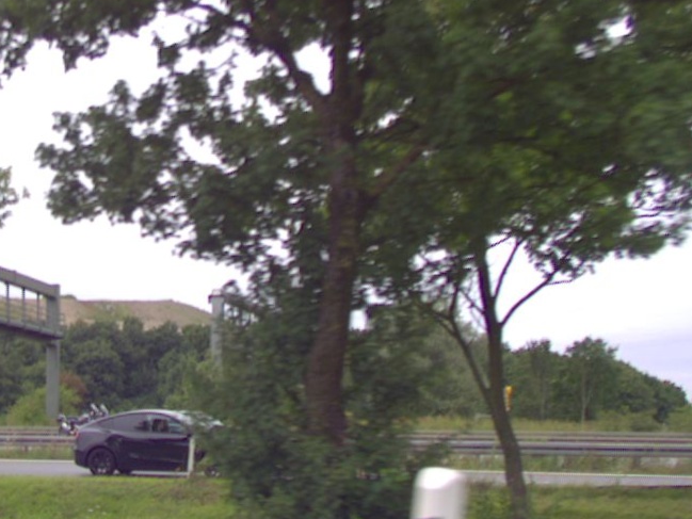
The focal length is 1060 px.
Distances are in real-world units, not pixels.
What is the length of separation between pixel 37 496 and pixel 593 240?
620 inches

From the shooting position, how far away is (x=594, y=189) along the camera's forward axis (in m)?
8.65

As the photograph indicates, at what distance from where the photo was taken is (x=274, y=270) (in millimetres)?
6942

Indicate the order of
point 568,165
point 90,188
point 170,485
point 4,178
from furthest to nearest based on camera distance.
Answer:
1. point 170,485
2. point 4,178
3. point 568,165
4. point 90,188

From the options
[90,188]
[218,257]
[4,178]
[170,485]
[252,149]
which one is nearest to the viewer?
[252,149]

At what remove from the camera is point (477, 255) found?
703 centimetres

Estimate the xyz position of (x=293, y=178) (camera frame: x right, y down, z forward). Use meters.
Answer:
(-0.32, -0.46, 6.38)

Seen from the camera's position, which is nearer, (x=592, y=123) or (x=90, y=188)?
(x=592, y=123)

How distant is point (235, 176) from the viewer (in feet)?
23.4

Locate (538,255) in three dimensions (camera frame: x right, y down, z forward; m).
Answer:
(2.51, -0.01, 15.84)

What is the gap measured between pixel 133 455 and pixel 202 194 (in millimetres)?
18794

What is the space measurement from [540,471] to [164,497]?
1275cm

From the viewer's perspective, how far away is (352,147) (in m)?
6.50

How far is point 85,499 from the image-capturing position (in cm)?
2103

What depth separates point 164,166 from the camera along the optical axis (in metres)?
7.26

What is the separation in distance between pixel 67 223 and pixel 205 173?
77.0 inches

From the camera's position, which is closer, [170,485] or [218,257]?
[218,257]

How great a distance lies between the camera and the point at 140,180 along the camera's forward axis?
6605mm

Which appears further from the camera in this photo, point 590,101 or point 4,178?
point 4,178

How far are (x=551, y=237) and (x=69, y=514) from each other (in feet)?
34.8

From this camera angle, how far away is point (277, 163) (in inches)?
247

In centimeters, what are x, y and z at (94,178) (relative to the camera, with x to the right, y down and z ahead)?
(-169, -56, 714)

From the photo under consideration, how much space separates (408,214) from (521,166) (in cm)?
192
